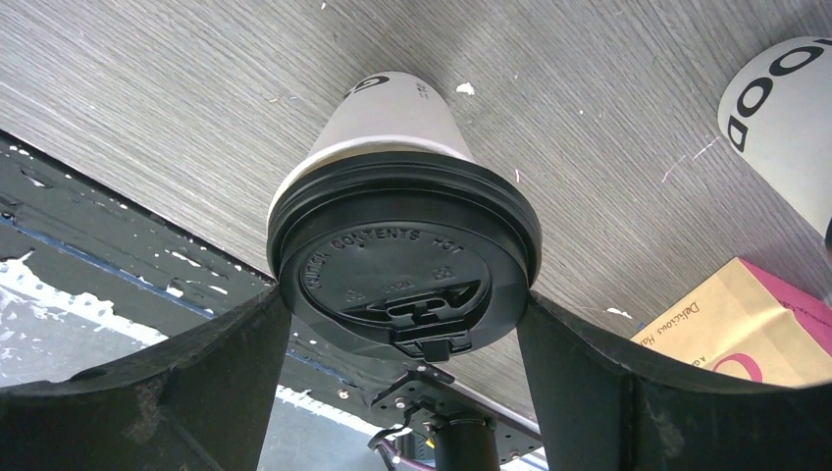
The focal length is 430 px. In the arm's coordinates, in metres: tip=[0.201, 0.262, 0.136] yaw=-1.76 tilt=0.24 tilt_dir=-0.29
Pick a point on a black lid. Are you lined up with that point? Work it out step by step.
Black lid: at (405, 231)
Going straight down, the gripper lands at: (402, 292)
Gap right in the image ≈ 0.001 m
Gap up in the image ≈ 0.037 m
Image right, in the arm's axes = (cos(yaw), sin(yaw)) = (cos(-1.76), sin(-1.76)) = (-0.188, -0.982)
Image up, in the arm's axes = (-sin(yaw), cos(yaw)) = (0.982, -0.188)
Move = gap right · image right + gap up · image up = 0.001 · (-0.188, -0.982) + 0.037 · (0.982, -0.188) = (0.036, -0.008) m
Target = tip + move = (0.201, 0.262) + (0.036, -0.008) = (0.237, 0.254) m
Distance to move = √(0.036² + (-0.008)²) = 0.037 m
Lined up (within 0.02 m)? 0.037 ≥ 0.02, so no
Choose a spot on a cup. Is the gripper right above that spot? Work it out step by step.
Cup: at (775, 103)
Going straight down, the gripper lands at: (402, 292)
Gap right in the image ≈ 0.178 m
Gap up in the image ≈ 0.037 m
Image right, in the arm's axes = (cos(yaw), sin(yaw)) = (cos(-1.76), sin(-1.76)) = (-0.188, -0.982)
Image up, in the arm's axes = (-sin(yaw), cos(yaw)) = (0.982, -0.188)
Move = gap right · image right + gap up · image up = 0.178 · (-0.188, -0.982) + 0.037 · (0.982, -0.188) = (0.003, -0.182) m
Target = tip + move = (0.201, 0.262) + (0.003, -0.182) = (0.204, 0.080) m
Distance to move = √(0.003² + (-0.182)²) = 0.182 m
Lined up (within 0.02 m)? 0.182 ≥ 0.02, so no
